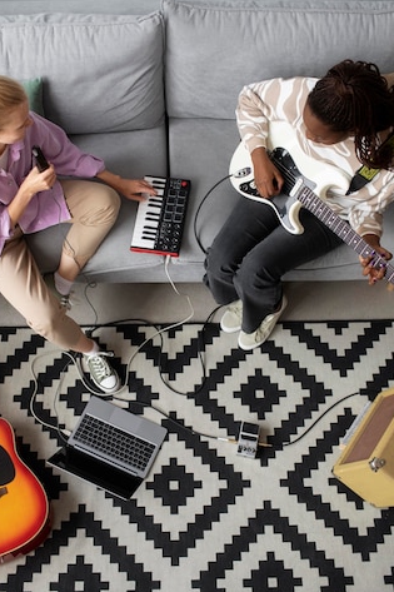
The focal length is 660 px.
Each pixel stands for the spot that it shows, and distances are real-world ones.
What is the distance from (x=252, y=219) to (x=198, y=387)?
661 mm

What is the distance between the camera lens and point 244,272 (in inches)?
84.7

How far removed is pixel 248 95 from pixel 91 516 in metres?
1.49

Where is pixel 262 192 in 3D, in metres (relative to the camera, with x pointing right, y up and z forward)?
(0.20, 0.32, 2.05)

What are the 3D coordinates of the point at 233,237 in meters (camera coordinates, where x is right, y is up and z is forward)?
(0.12, 0.19, 2.14)

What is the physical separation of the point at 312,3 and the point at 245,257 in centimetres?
86

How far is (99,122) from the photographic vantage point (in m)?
2.28

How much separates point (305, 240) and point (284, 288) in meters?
0.48

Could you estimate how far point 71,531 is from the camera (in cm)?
221

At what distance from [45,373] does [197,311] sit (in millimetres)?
615

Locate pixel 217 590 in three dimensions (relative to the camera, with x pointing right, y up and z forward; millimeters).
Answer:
(65, -958, 2160)

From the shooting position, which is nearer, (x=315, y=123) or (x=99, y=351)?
(x=315, y=123)

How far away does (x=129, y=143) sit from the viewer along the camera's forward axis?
91.8 inches

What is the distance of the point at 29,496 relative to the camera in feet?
7.04

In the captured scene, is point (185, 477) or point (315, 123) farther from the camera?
point (185, 477)

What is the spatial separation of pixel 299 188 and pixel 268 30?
533mm

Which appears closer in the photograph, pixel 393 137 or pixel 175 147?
pixel 393 137

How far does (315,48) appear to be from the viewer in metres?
2.12

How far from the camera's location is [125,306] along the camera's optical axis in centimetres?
253

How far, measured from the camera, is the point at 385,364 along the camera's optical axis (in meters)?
2.46

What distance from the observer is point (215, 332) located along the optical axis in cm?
250
